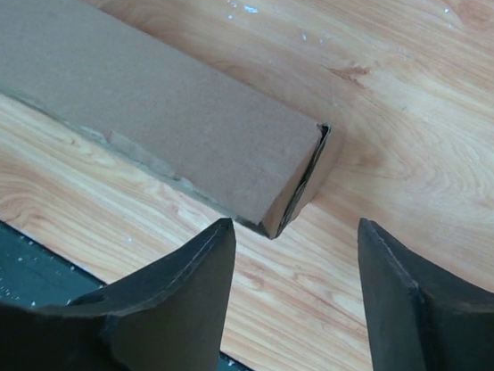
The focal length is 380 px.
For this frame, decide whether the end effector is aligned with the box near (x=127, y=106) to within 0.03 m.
no

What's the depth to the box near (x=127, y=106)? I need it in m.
roughly 0.147 m

